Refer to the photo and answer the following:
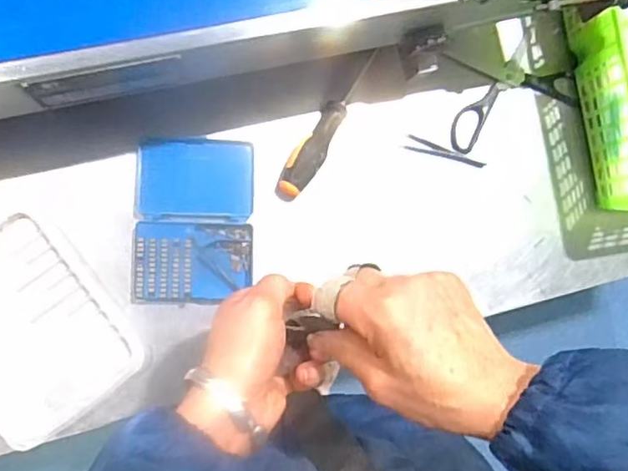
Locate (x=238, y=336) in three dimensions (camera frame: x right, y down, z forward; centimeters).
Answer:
(-4.3, 5.8, 35.0)

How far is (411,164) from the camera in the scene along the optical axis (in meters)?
0.60

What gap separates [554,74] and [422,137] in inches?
6.14

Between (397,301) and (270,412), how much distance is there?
10.4cm

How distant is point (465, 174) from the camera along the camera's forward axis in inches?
23.90

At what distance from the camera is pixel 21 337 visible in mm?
524

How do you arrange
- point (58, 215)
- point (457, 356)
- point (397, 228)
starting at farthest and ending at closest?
point (397, 228)
point (58, 215)
point (457, 356)

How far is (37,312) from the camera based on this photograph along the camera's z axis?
0.53 m

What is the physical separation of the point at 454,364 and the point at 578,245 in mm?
361

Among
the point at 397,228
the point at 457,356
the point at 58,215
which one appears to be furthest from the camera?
the point at 397,228

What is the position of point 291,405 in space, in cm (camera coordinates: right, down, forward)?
(-1.9, 14.3, 51.5)

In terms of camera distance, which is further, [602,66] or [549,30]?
[549,30]

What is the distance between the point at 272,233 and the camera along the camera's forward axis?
56.4cm

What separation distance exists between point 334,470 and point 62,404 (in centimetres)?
26.3

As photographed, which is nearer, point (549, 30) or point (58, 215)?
point (58, 215)

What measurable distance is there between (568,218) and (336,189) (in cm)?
23.6

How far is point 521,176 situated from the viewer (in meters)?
0.62

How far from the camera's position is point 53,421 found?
0.52 metres

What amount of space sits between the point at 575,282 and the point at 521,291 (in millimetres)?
63

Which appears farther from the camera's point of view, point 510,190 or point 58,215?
point 510,190

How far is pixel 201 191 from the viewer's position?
1.822 ft

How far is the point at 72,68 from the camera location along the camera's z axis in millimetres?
411

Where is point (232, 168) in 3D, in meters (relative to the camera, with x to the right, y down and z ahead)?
(-0.075, -0.062, 0.562)
